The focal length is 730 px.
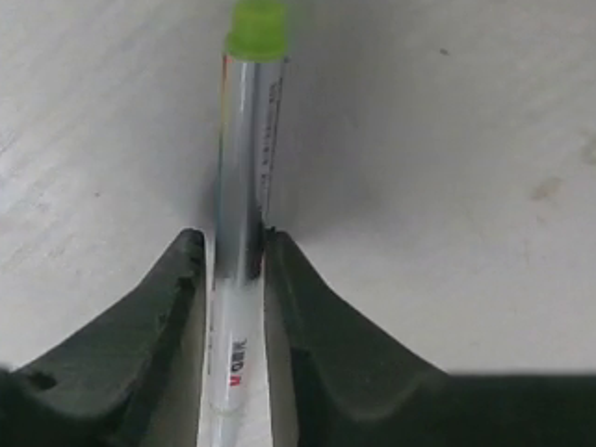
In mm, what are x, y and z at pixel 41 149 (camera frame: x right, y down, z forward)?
(-52, -15, 143)

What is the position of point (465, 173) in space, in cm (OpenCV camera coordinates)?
(3.2, -1.0, 14.3)

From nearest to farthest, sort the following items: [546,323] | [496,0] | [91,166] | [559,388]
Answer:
[559,388] → [496,0] → [91,166] → [546,323]

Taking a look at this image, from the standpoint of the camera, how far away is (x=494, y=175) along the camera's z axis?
0.471 ft

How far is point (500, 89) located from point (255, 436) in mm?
116

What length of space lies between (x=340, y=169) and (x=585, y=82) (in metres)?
0.05

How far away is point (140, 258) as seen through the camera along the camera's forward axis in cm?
16.1

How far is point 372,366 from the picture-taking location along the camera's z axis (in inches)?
3.19

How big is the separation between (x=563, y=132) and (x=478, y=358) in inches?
2.47

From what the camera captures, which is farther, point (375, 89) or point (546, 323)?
point (546, 323)

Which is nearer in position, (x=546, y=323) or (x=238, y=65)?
(x=238, y=65)

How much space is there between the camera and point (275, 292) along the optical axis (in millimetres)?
116

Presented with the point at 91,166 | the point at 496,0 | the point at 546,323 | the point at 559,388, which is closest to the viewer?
the point at 559,388

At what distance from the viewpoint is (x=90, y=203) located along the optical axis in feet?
0.50

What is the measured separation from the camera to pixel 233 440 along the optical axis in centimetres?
19.9

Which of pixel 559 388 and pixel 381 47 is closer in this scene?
pixel 559 388

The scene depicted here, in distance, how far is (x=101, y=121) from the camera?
13.9 centimetres

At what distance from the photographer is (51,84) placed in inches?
5.27

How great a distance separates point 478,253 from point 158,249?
6.8cm

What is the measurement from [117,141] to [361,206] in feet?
0.17

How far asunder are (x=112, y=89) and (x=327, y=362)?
0.08m

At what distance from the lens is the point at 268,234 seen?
0.464 ft

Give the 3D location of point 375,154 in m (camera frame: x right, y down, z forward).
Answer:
(0.015, -0.014, 0.141)
